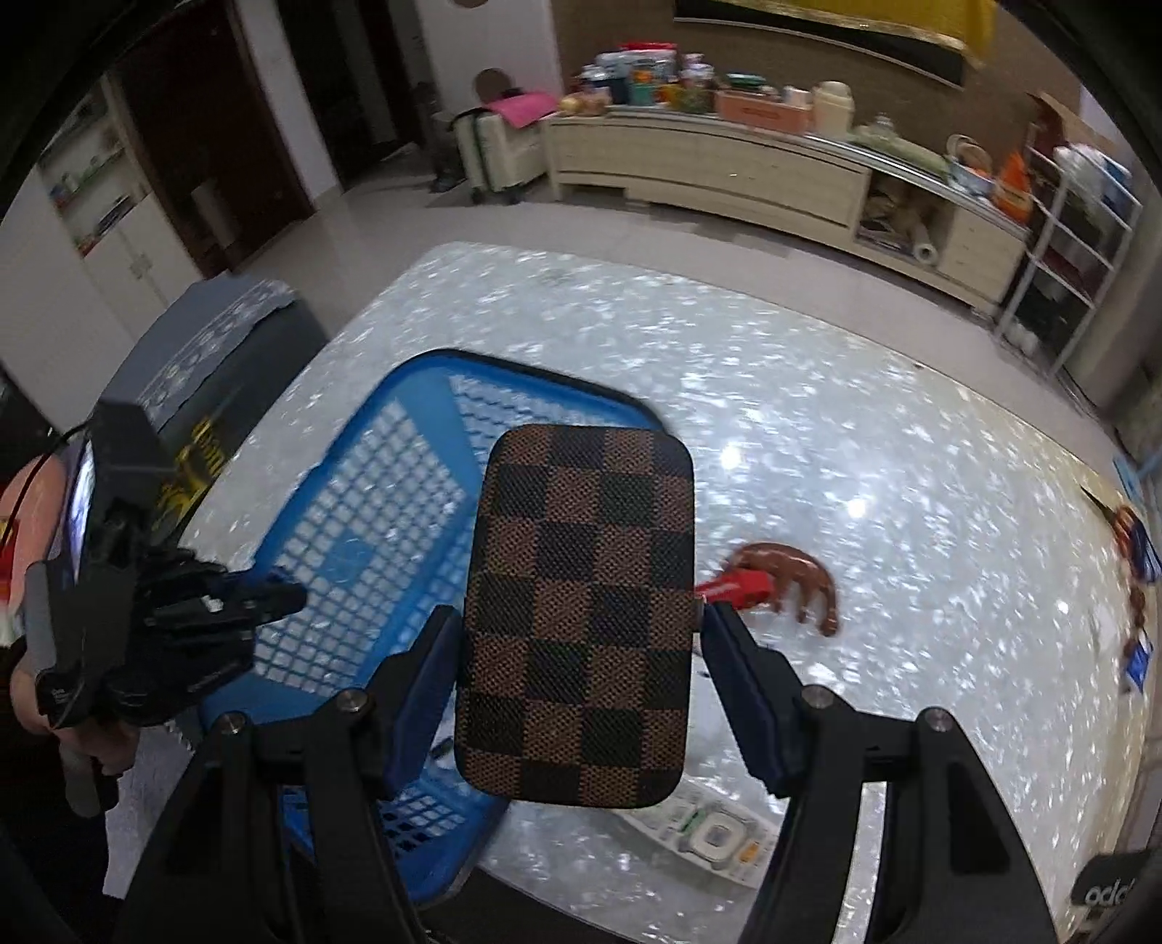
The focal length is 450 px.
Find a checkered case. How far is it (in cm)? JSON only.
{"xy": [582, 611], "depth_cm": 11.5}
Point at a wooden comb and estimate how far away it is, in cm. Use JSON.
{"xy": [799, 576], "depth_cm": 26.8}
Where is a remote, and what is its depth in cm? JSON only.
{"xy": [716, 836], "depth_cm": 20.2}
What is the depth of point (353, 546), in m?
0.247
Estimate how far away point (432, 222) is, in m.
1.606
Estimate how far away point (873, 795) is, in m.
0.196
